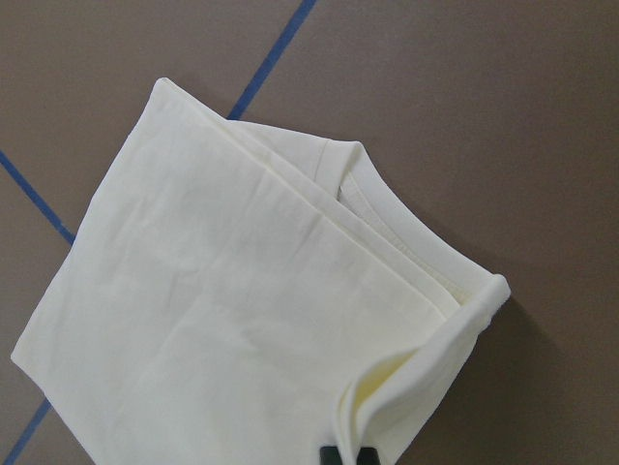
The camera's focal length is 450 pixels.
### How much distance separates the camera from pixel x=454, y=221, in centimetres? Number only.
27.8

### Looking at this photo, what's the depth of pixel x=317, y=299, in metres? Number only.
0.306

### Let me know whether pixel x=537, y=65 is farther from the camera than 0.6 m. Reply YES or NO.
NO

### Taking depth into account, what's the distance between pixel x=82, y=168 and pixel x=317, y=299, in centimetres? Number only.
25.5

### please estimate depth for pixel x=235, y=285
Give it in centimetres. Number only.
33.1

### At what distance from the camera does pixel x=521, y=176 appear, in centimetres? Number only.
26.4

